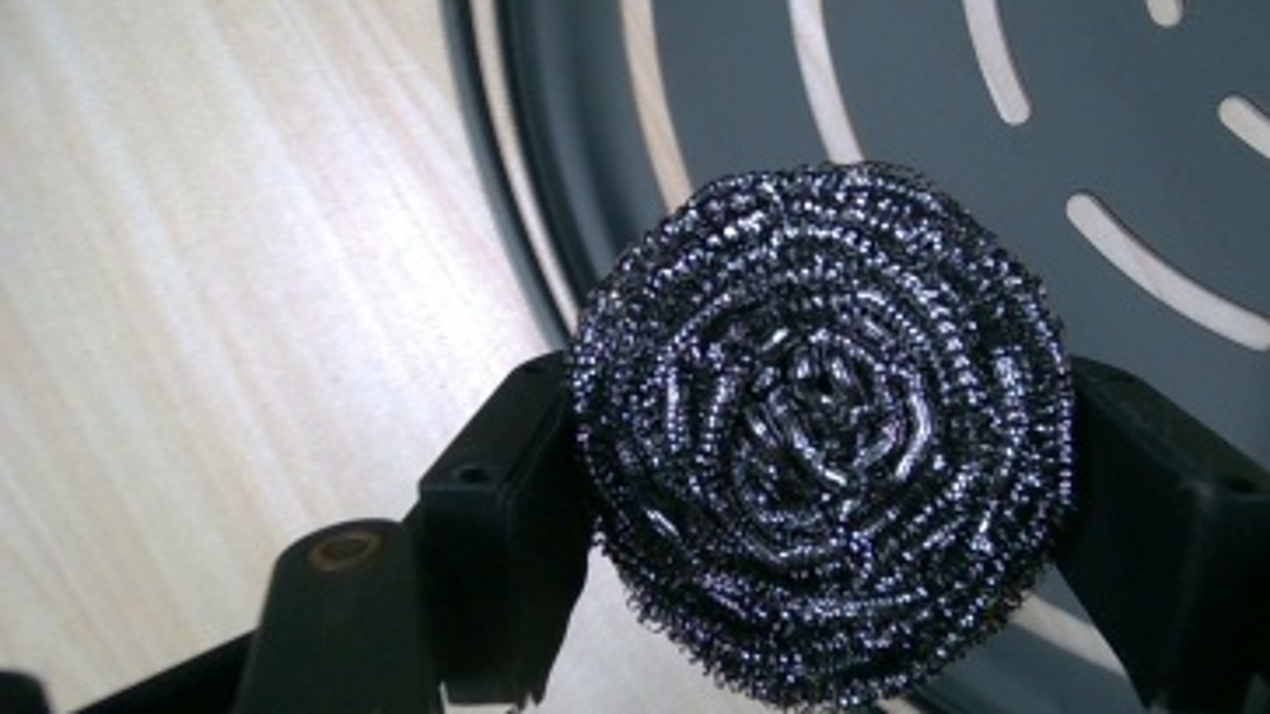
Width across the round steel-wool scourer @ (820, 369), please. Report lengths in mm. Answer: 48 mm, roughly.
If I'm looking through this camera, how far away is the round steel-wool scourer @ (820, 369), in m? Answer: Somewhere near 0.070 m.
